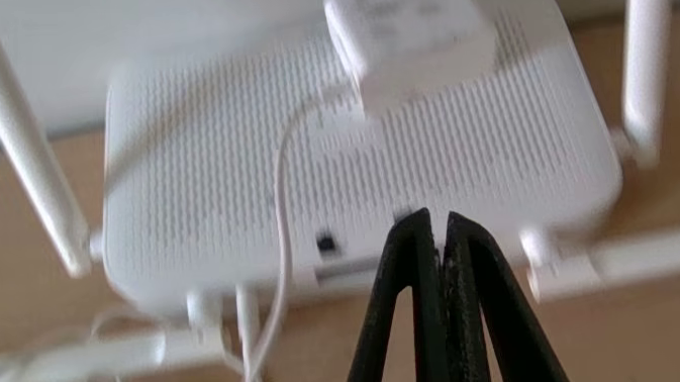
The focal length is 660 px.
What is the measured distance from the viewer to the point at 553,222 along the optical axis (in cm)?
26.3

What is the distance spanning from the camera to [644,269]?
0.893 ft

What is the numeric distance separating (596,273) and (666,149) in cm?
7.8

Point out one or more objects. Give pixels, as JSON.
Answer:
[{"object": "adapter", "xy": [409, 32]}]

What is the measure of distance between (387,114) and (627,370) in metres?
0.151

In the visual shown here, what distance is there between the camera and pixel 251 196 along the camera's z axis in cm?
29.1

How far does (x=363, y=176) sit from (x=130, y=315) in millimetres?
121

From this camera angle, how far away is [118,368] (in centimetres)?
28.1

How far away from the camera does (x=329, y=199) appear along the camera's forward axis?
11.15 inches

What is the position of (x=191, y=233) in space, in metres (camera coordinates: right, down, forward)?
(-0.063, 0.019, 0.285)

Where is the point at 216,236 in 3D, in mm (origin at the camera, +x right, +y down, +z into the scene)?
(-52, 20, 282)

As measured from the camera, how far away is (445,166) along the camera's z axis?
0.281 metres

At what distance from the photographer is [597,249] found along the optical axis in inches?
11.06

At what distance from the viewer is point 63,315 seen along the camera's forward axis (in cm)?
30.3

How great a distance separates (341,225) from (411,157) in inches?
1.75
